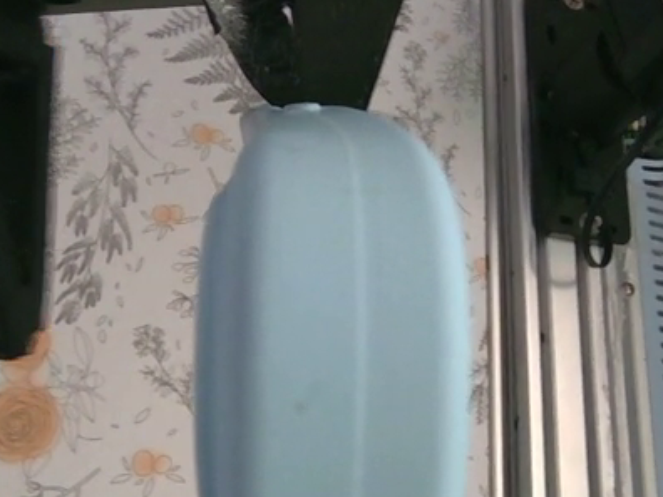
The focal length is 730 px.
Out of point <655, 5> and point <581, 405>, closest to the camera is point <655, 5>.
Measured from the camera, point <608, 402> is 46 cm away.
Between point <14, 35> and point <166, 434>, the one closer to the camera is point <14, 35>.
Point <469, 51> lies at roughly 52 cm from the camera.
